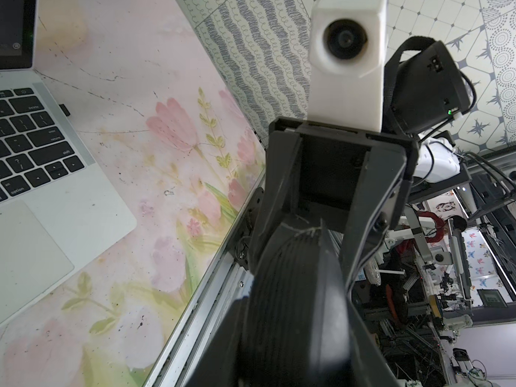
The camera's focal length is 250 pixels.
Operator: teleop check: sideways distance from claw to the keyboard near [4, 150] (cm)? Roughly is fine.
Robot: About 29 cm to the left.
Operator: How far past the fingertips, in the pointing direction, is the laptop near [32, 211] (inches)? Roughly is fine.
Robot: Approx. 6 in.
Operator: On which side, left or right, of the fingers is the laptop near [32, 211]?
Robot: Left!
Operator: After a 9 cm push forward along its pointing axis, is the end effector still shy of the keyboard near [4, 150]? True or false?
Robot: True.
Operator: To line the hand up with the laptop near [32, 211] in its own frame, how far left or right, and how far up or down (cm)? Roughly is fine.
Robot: Shift 26 cm to the left and 7 cm down.
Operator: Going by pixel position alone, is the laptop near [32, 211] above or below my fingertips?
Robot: In the camera image, the laptop near [32, 211] is above the fingertips.
